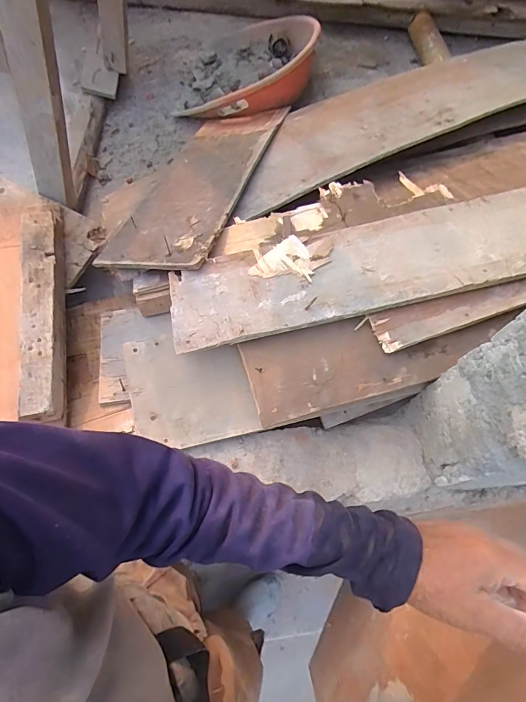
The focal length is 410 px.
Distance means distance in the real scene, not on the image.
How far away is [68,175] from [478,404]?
39.52 inches

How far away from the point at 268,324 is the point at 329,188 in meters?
0.369

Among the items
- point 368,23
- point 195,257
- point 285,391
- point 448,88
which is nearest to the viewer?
point 285,391

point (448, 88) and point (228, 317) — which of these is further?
point (448, 88)

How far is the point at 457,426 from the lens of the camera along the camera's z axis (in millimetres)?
591

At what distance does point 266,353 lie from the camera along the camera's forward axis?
675mm

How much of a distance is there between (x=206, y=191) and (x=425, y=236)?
0.471 m

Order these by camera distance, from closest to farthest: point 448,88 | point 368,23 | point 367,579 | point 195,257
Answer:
point 367,579 → point 195,257 → point 448,88 → point 368,23

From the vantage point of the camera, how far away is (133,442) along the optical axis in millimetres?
324

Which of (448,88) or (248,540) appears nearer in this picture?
(248,540)

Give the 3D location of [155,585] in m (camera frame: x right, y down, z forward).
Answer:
(-0.150, 0.325, 0.551)

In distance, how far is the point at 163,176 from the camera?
1025 mm

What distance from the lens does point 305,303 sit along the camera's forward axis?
67.7 centimetres

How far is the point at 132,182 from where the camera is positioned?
108.1cm

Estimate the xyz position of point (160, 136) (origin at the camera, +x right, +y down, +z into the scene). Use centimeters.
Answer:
(-30.7, -63.7, 121.0)

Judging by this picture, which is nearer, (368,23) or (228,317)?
(228,317)

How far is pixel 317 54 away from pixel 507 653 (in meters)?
1.595

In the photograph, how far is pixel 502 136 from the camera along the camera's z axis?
103.7cm

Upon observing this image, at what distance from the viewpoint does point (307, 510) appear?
1.110 ft

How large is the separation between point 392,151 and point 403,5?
0.822 metres

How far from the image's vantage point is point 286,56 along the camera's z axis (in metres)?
1.259

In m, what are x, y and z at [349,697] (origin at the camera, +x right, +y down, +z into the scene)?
(0.139, 0.564, 0.650)

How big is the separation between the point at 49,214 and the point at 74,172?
0.294 m
